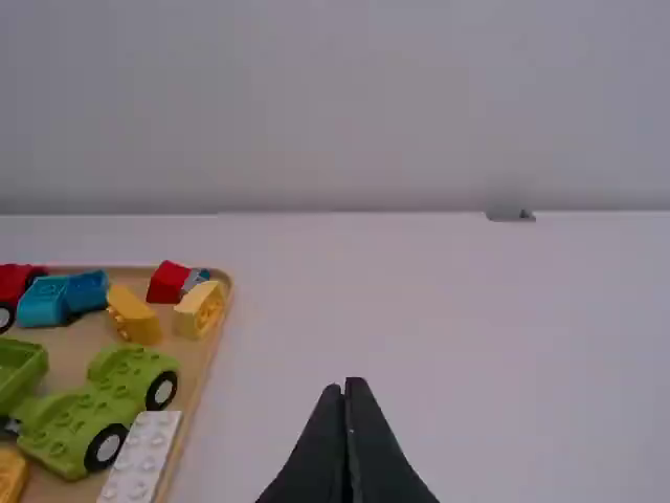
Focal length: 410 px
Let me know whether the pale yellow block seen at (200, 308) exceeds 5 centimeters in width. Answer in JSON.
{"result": false}
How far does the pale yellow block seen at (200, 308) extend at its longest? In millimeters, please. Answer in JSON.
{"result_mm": 58}
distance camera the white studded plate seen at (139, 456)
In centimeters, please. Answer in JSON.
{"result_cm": 25.9}
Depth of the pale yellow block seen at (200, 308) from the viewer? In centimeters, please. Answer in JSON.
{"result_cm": 35.2}
